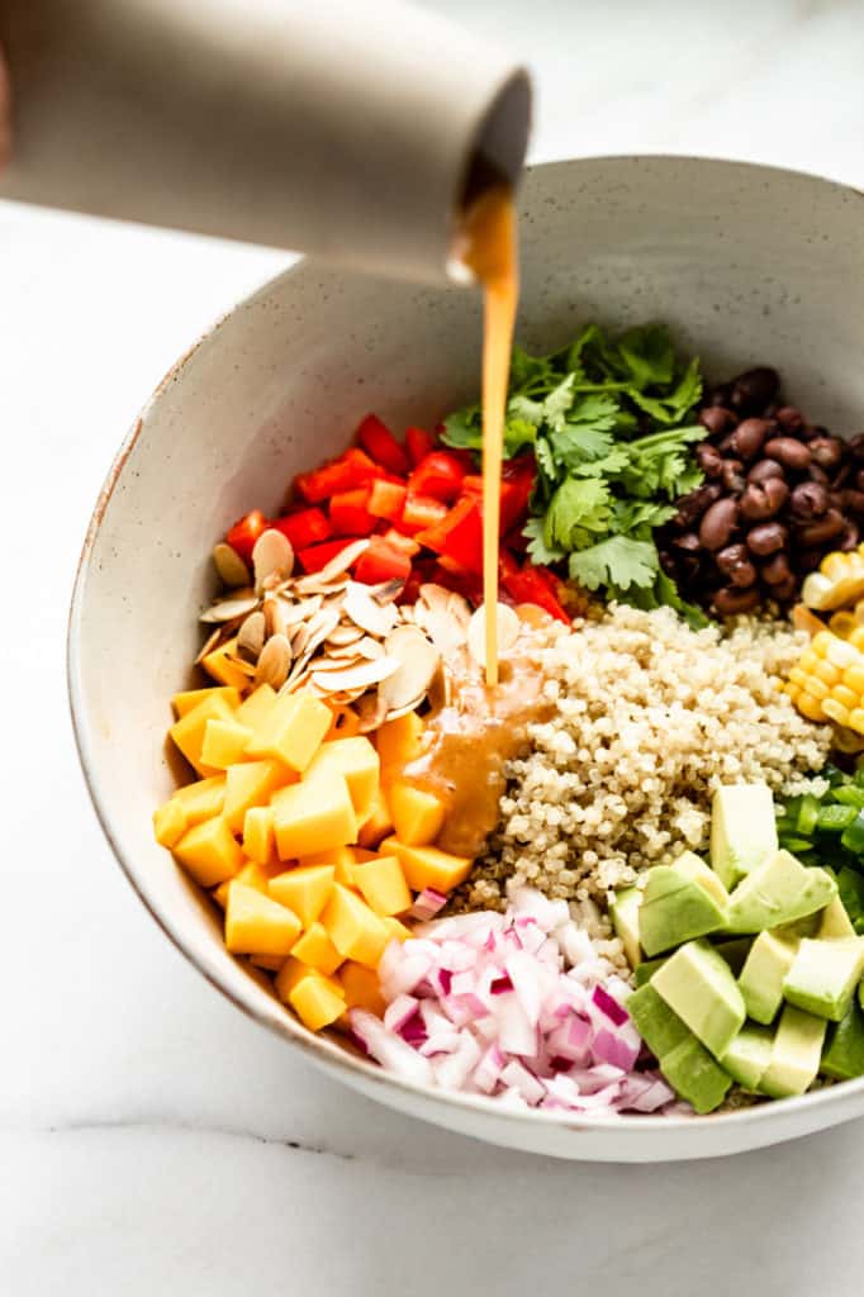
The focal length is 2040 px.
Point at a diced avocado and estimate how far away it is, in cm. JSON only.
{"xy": [702, 993], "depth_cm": 44.4}
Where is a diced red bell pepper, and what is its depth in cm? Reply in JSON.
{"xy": [337, 476], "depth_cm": 53.0}
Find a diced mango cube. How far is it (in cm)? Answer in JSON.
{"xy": [313, 816], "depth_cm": 46.1}
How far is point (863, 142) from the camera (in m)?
0.59
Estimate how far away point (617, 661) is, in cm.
49.8
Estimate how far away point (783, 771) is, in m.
0.50
